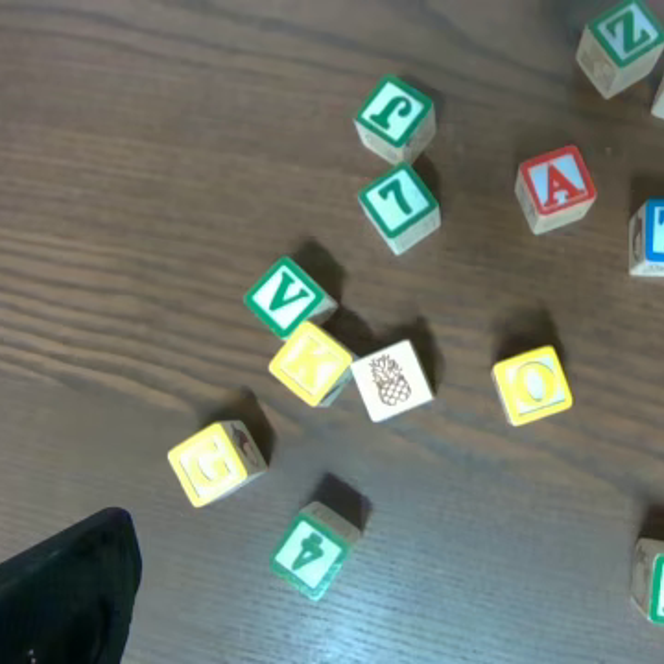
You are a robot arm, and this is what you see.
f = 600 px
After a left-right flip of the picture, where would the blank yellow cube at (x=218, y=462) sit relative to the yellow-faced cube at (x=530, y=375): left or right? right
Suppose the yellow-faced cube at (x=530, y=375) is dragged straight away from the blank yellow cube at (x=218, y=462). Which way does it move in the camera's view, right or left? right
